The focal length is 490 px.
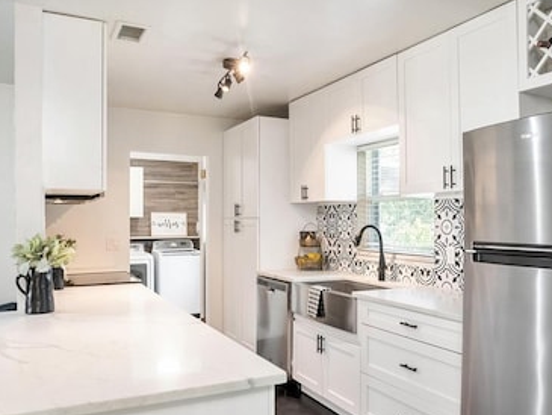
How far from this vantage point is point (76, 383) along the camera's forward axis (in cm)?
138

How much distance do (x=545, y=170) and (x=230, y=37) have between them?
1932 mm

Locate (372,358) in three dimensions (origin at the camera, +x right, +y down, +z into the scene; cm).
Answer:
(59, 92, 292)

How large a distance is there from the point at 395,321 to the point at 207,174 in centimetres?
299

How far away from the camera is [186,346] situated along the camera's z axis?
1.77 m

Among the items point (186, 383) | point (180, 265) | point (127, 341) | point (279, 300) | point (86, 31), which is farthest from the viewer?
point (180, 265)

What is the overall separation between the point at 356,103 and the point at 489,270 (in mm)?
1899

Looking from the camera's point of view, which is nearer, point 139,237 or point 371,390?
point 371,390

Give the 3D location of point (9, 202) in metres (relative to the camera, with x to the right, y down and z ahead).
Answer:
(-2.10, -0.03, 4.08)

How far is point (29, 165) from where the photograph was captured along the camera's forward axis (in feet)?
8.47

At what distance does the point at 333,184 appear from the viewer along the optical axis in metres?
3.91

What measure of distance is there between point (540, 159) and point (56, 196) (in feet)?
9.76

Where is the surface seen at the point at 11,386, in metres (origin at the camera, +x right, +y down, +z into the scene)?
(-0.73, 0.50, 1.39)

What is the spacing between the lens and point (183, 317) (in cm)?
230

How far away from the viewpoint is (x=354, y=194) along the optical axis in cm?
398

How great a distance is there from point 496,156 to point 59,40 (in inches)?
88.3

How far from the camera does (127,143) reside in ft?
16.0

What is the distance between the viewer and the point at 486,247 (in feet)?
6.63

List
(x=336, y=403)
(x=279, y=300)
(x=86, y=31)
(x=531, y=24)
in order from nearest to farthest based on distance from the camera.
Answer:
(x=531, y=24), (x=86, y=31), (x=336, y=403), (x=279, y=300)

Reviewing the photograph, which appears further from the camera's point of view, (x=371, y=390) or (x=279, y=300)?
(x=279, y=300)

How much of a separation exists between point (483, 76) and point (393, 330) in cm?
145

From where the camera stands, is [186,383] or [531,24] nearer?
[186,383]

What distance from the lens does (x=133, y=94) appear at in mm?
4390
